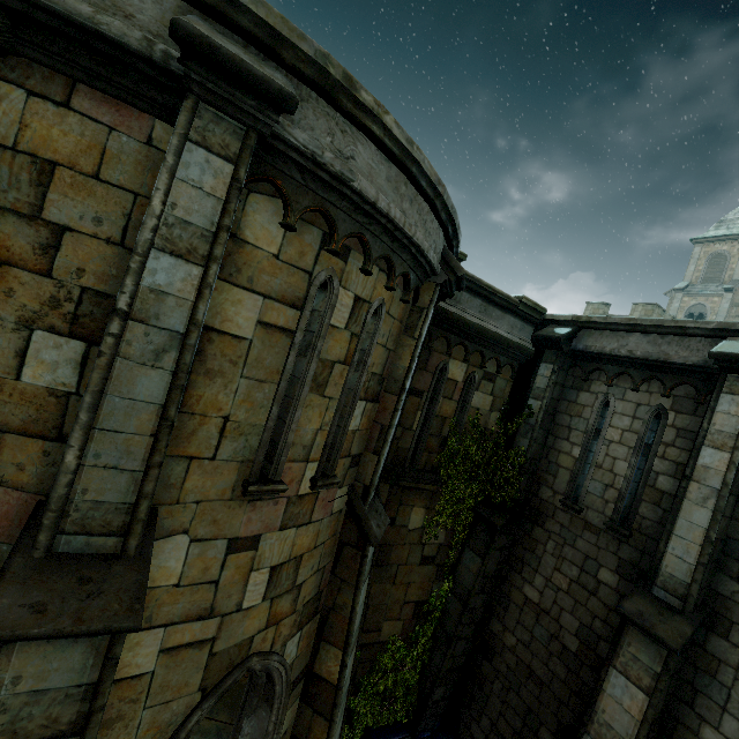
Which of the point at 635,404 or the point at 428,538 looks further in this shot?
the point at 428,538

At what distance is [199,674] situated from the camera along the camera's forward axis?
13.3 feet

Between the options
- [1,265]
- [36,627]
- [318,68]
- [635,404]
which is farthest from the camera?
[635,404]

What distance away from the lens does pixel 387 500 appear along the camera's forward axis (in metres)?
8.08

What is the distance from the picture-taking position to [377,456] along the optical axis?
5.95 metres

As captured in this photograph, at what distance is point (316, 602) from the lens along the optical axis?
18.9ft

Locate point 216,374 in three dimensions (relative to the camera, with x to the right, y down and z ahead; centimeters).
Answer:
(-151, 5, 364)

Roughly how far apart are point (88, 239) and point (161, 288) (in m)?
0.73

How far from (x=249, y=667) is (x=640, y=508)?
23.4 ft

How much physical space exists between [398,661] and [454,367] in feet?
21.8

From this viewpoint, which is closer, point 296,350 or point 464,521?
point 296,350

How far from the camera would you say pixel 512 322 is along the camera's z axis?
8.99 m

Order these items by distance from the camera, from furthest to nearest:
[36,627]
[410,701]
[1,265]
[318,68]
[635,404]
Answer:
[410,701]
[635,404]
[318,68]
[1,265]
[36,627]

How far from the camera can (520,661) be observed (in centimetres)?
788

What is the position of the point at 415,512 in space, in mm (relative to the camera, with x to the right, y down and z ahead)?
(1049, 3280, 8500)

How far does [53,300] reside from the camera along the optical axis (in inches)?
118

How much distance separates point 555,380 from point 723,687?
18.4 feet

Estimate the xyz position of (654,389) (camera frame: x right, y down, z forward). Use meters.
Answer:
(5.65, 0.40, 7.34)

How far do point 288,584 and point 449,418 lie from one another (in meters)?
5.11

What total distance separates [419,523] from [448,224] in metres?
6.54

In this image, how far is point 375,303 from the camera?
485 centimetres

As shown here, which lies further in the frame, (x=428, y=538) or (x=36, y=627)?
(x=428, y=538)

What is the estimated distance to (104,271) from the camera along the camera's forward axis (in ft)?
10.1
